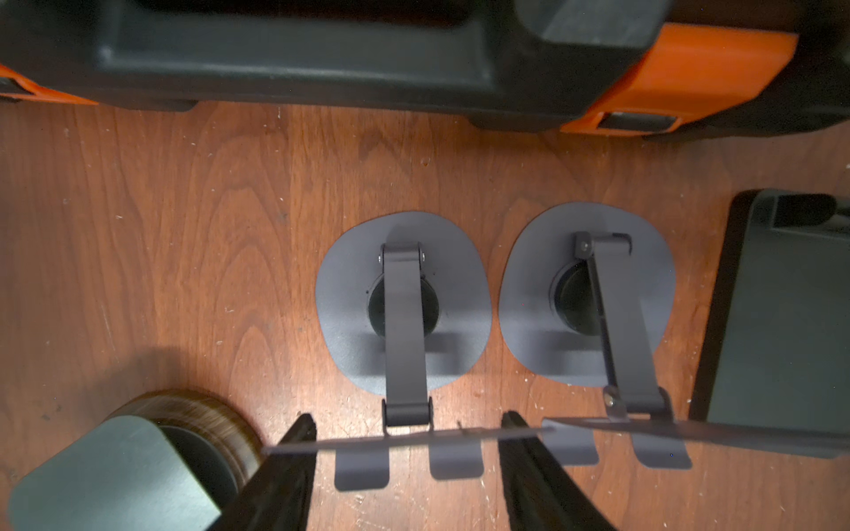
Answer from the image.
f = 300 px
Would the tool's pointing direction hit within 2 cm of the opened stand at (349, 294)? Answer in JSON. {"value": false}
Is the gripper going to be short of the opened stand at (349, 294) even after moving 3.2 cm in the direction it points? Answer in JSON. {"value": true}
